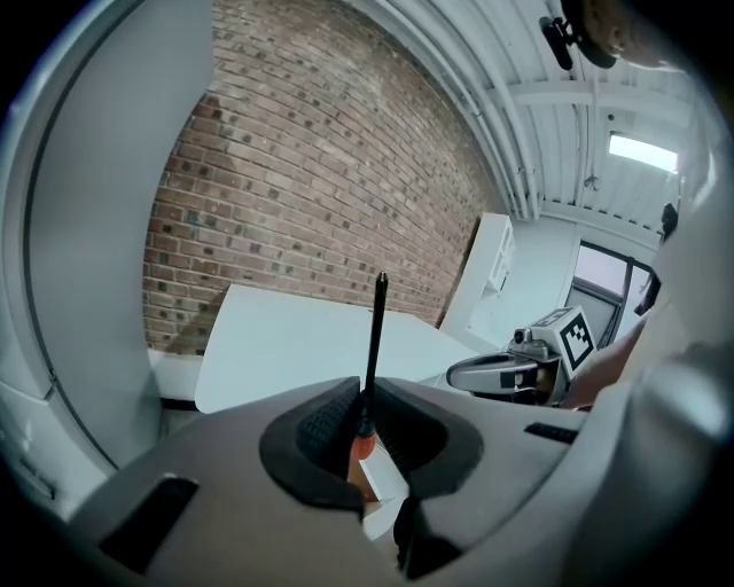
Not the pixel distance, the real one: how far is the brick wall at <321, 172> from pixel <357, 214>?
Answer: Straight line: 10.8 in.
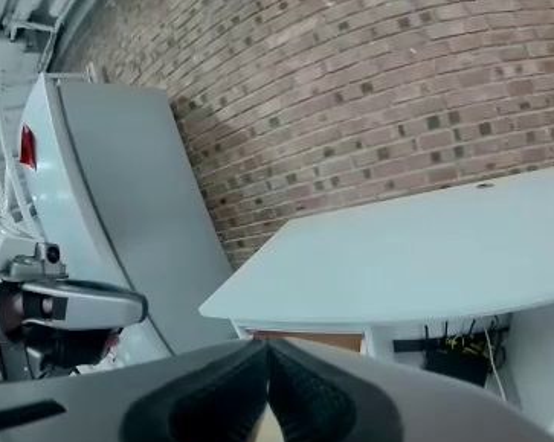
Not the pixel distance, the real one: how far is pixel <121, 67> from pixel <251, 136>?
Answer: Straight line: 39.4 in.
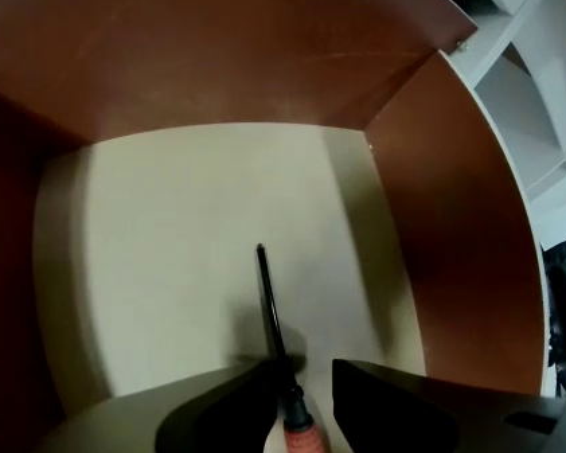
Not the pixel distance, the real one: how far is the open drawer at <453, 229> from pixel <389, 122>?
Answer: Straight line: 3.6 in.
